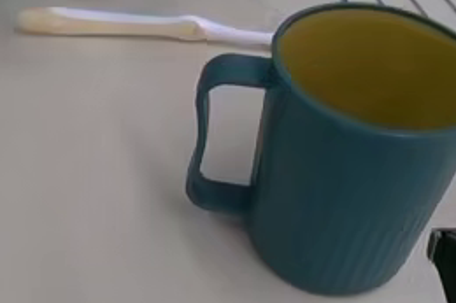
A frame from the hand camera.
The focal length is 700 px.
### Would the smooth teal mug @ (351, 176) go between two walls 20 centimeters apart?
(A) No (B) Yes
(B) Yes

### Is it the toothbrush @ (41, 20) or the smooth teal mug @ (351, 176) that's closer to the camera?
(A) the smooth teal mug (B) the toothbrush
(A) the smooth teal mug

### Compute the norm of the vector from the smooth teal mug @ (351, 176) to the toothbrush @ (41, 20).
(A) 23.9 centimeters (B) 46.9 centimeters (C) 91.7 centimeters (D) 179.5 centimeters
(A) 23.9 centimeters

